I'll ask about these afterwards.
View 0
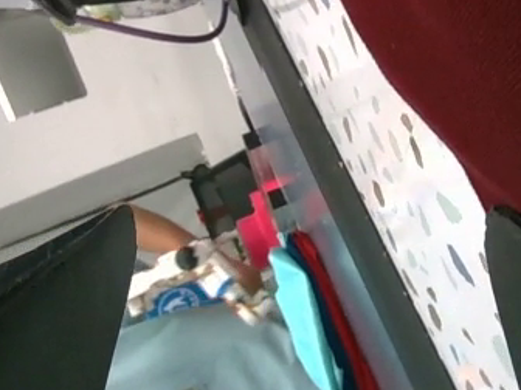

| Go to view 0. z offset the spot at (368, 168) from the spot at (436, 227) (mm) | 79 |
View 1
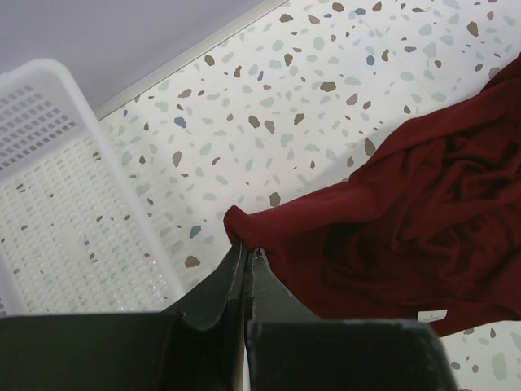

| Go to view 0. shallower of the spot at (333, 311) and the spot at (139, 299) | spot at (333, 311) |
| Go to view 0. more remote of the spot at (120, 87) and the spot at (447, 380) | spot at (120, 87) |
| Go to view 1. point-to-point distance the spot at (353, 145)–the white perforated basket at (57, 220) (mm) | 406 |
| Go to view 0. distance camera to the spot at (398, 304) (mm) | 390 |
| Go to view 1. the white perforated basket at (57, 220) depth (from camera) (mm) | 420 |
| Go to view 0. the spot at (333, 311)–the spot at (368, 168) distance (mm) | 416 |
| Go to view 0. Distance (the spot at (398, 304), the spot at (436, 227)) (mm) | 155 |
